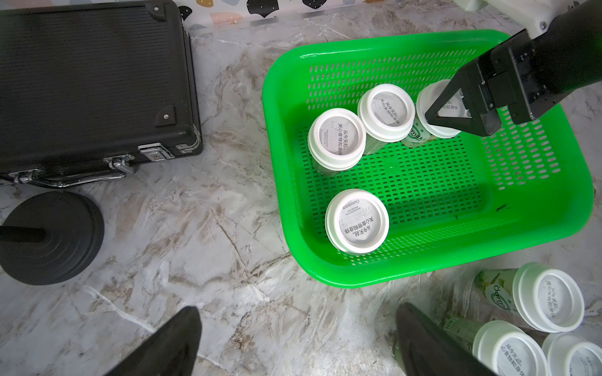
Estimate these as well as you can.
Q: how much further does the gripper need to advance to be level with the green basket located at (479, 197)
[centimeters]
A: 23.3cm
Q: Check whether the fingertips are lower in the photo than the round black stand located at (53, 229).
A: yes
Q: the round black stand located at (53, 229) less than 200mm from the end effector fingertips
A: no
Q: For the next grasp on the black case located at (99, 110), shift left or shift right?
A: left
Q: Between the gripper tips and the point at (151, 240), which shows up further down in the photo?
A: the gripper tips
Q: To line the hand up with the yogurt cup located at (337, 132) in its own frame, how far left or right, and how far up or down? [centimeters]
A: 4.8cm right; 3.6cm up
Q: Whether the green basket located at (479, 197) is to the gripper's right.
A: yes
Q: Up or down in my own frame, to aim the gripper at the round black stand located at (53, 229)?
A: down
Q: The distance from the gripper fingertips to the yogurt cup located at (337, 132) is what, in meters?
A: 0.201m
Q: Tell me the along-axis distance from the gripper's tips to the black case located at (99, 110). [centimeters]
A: 21.0cm
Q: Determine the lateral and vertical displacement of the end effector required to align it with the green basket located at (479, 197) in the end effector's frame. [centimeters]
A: 28.9cm right; 6.7cm down
